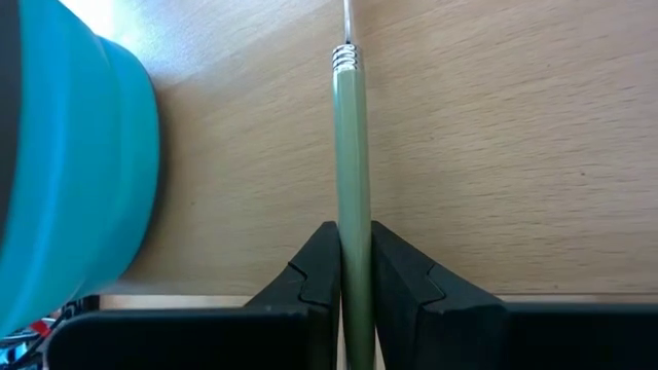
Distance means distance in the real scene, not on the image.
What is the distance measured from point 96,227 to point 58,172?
0.090 ft

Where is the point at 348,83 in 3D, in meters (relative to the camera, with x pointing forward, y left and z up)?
(0.094, -0.006, 0.028)

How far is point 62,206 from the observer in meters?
0.111

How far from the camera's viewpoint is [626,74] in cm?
7.5

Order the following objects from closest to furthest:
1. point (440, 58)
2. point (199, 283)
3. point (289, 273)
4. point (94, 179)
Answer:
point (289, 273) < point (440, 58) < point (94, 179) < point (199, 283)

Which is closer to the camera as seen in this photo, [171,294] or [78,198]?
[78,198]

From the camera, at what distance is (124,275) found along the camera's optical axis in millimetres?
170

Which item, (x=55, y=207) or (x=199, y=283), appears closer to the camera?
(x=55, y=207)

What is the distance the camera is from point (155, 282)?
0.514 ft

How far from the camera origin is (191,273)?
144 mm

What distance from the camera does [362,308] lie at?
0.277 ft

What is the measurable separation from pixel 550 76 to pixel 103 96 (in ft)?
0.483

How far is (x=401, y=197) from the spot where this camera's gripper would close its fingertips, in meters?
0.020

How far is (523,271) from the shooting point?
84mm

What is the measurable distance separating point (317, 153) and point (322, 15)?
49 mm

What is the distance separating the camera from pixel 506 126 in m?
0.088

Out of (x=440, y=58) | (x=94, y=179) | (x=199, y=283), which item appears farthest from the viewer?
(x=199, y=283)

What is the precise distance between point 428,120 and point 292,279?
0.060 meters

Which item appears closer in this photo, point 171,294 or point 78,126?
point 78,126

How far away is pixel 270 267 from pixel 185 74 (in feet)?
0.330

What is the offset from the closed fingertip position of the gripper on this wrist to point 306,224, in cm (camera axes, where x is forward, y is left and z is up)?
(0.5, 1.7, 0.4)

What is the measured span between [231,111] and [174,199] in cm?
4.9

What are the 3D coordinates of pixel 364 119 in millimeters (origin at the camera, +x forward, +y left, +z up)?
(93, -10, 17)

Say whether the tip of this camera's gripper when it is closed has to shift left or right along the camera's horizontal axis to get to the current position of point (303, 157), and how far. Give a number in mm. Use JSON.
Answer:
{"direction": "left", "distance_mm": 19}

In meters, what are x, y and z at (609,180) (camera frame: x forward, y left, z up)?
(0.076, -0.065, 0.001)

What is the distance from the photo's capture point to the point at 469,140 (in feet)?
0.303

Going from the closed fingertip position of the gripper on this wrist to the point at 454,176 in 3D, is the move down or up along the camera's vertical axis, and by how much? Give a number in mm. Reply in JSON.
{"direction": "up", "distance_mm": 20}
